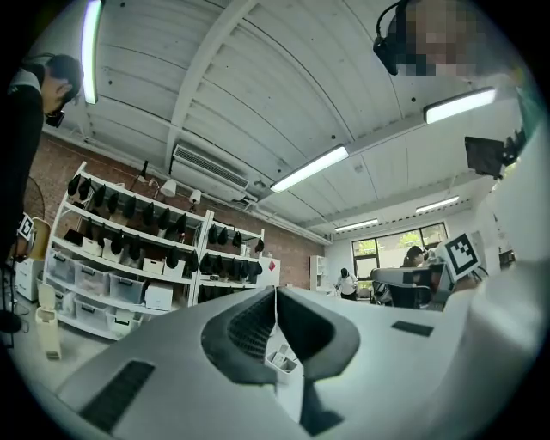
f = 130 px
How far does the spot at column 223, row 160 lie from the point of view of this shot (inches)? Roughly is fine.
82 inches.
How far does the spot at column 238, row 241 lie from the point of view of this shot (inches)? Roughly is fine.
79 inches.
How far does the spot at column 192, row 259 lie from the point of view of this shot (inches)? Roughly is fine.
57 inches.
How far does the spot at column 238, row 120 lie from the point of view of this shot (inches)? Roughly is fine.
56 inches.
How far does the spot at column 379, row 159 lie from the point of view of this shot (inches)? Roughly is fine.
66 inches.
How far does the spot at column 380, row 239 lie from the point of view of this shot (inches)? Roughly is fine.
158 inches.
